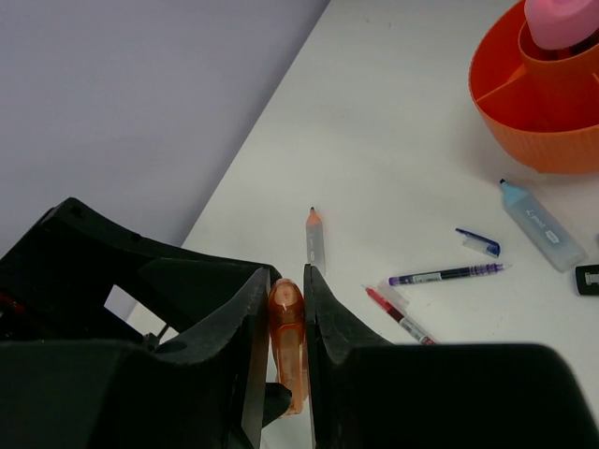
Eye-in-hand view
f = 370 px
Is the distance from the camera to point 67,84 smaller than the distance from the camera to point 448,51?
no
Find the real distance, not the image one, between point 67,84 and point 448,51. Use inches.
21.0
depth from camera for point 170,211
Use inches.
28.2
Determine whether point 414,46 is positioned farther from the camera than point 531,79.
yes
